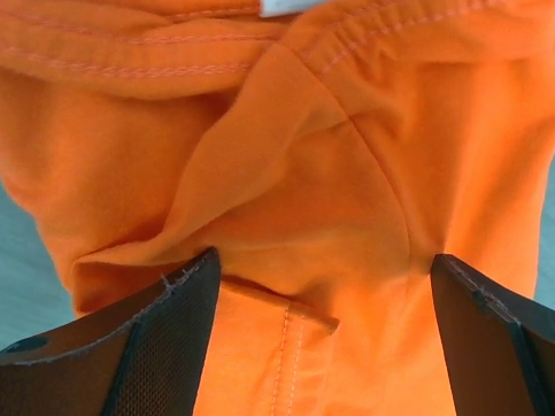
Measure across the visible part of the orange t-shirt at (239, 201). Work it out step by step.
Actual size ≈ 16.8 cm
Opposite edges: (15, 201), (542, 201)
Apparent size = 542 - 15 = 527 px
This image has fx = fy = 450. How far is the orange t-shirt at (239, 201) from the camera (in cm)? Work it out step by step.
Depth = focal length · actual size / apparent size = 450 · 16.8 / 527 = 14.3 cm
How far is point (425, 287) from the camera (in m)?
0.161
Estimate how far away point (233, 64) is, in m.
0.118
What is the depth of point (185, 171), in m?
0.123
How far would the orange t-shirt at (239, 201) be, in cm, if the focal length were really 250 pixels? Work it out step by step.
Depth = focal length · actual size / apparent size = 250 · 16.8 / 527 = 8.0 cm
